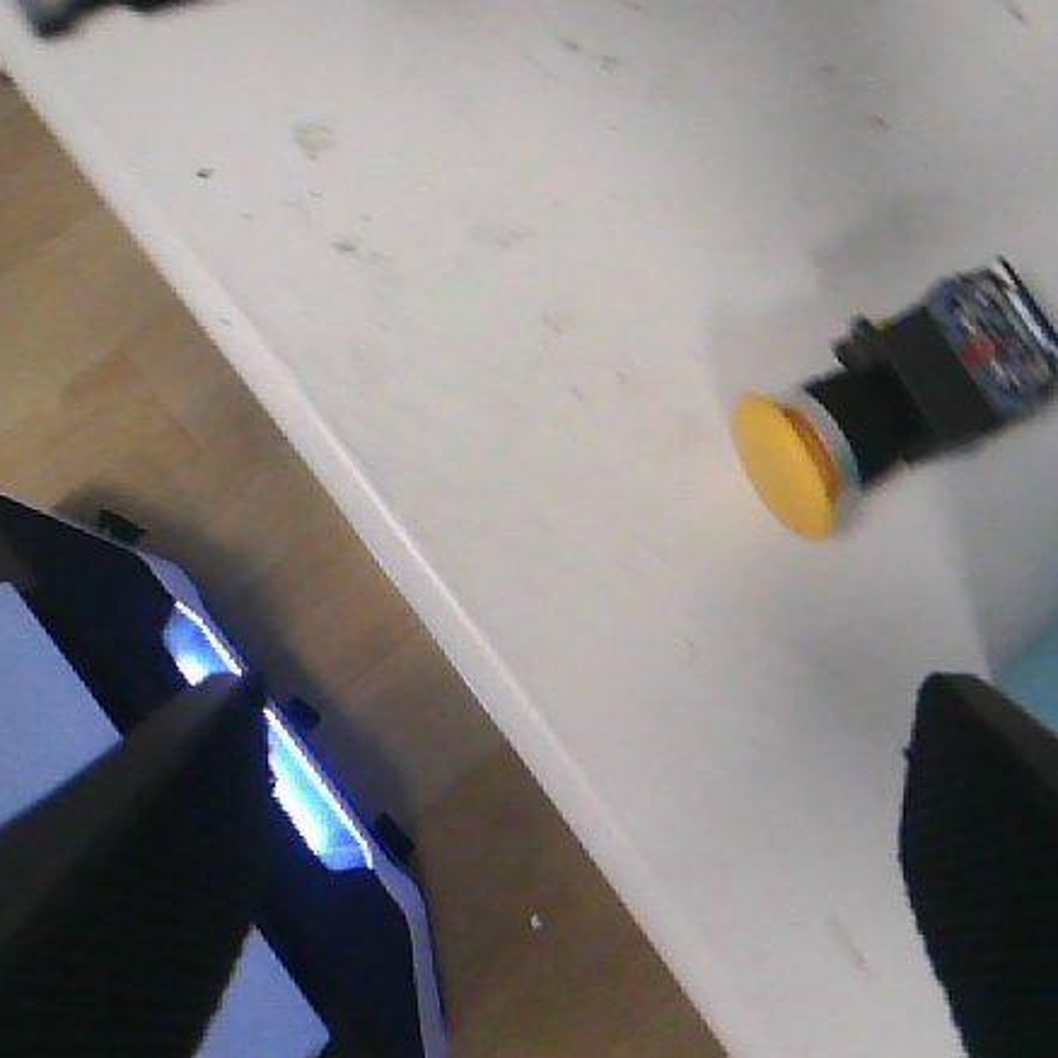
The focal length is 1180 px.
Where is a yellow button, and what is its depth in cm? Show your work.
Pixel: (793, 469)
Endpoints: (751, 395), (828, 534)
Size in the image = sqrt((828 - 751)^2 + (534 - 395)^2) = 159 px
Real size: about 4.0 cm
Distance = focal length * real size / size in the image = 1180 * 4.0 / 159 = 29.7 cm
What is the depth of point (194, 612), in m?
0.996
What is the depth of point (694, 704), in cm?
30.3
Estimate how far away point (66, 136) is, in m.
0.329
